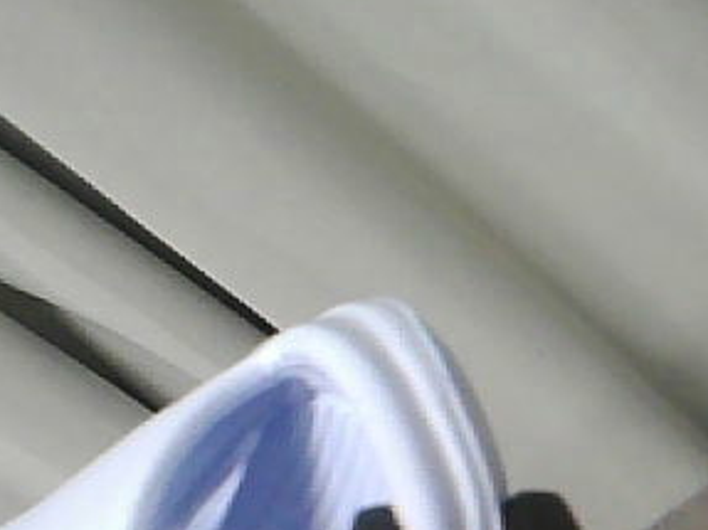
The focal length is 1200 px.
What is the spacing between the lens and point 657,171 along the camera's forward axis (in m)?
0.521

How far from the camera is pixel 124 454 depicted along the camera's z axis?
0.161 metres

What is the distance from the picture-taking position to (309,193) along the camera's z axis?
0.539 m

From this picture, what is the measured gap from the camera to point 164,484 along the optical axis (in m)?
0.153

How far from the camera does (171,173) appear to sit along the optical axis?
1.770 feet

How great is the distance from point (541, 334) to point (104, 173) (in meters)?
0.210

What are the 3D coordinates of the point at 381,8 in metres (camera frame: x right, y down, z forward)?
(0.012, -0.112, 0.526)

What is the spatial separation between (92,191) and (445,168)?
162 millimetres

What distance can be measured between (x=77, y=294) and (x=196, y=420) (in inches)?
17.60

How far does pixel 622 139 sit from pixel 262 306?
181 mm

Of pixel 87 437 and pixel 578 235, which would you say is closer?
pixel 578 235

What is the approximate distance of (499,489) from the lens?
0.113 meters

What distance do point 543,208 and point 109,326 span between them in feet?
0.710

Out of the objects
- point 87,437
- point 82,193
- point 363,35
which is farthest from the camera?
point 87,437

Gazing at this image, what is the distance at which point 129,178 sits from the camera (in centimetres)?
54.3

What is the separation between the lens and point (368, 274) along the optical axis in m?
0.550

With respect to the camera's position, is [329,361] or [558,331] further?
[558,331]

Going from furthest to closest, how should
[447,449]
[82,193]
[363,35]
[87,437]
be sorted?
[87,437] > [82,193] > [363,35] > [447,449]

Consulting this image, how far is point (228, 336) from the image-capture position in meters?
0.582

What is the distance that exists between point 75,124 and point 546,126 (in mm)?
205

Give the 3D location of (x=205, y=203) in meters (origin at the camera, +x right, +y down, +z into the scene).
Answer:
(-0.065, -0.027, 0.543)

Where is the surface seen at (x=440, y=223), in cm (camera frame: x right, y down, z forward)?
(4.0, -1.9, 55.2)

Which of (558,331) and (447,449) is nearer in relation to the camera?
(447,449)
